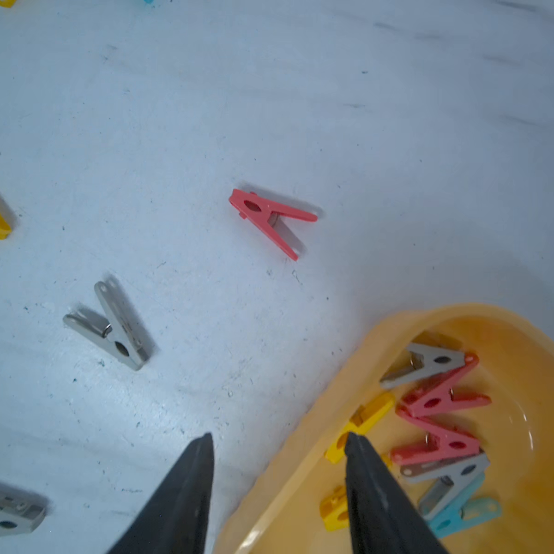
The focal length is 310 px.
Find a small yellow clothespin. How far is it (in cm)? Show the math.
Pixel: (370, 412)
Opposite edges: (325, 457), (390, 393)
Apparent size = √((390 − 325)² + (457 − 393)²) = 91 px
Actual size ≈ 5.6 cm
Depth = focal length × actual size / apparent size = 310 × 5.6 / 91 = 19.1 cm
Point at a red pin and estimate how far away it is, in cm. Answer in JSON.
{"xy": [259, 210], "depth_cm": 19.9}
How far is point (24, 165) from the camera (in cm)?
19.8
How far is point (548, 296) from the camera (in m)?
0.22
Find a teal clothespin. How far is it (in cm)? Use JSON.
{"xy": [468, 512], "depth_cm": 20.7}
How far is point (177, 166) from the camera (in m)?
0.20
